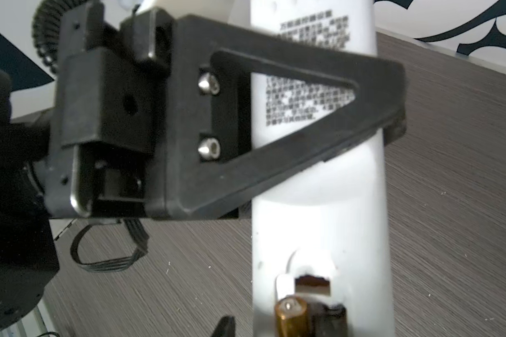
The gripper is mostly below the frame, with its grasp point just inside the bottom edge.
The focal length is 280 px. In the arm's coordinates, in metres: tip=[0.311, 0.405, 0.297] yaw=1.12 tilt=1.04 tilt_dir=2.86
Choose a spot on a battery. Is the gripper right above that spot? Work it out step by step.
Battery: pixel (295, 335)
Where the gripper would land: (273, 329)
Gap right in the picture ~ 0.009 m
Gap up in the picture ~ -0.002 m
Picture right, in the arm's axes = (cos(yaw), sin(yaw)) = (cos(1.12), sin(1.12)) = (0.436, 0.900)
Picture up, in the arm's axes = (-sin(yaw), cos(yaw)) = (-0.900, 0.436)
Move = gap right * picture right + gap up * picture up = 0.009 * (0.436, 0.900) + (-0.002) * (-0.900, 0.436) = (0.006, 0.007) m
Target = tip + move = (0.311, 0.405) + (0.006, 0.007) = (0.317, 0.412) m
Distance to move = sqrt(0.006**2 + 0.007**2) = 0.009 m
Lined up (within 0.02 m)? 0.009 < 0.02, so yes
